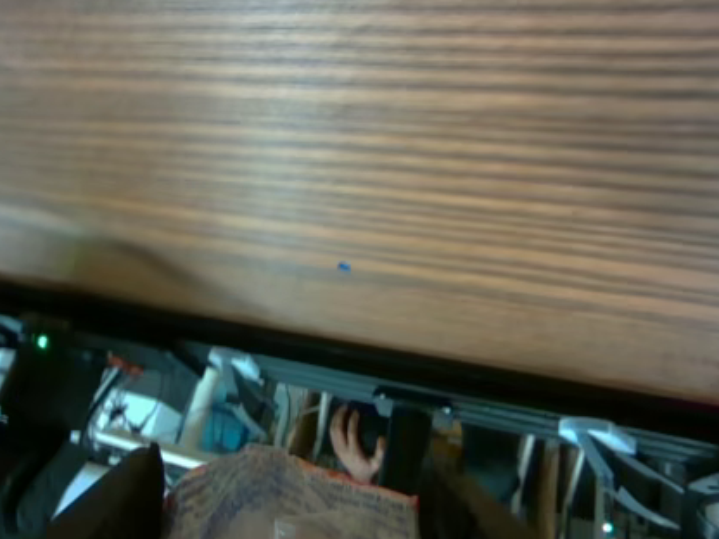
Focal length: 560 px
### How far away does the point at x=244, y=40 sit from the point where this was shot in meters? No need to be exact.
0.14 metres

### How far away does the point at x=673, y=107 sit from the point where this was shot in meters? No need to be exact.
0.13 metres

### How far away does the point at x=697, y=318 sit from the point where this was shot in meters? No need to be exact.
0.22 metres

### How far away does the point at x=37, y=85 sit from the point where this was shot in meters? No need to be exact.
0.17 metres

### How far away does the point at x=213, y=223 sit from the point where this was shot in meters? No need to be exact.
0.23 metres

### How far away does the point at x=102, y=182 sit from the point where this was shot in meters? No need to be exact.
0.22 metres

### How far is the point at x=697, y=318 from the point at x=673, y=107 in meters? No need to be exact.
0.11 metres

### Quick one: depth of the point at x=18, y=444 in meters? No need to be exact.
0.32 metres

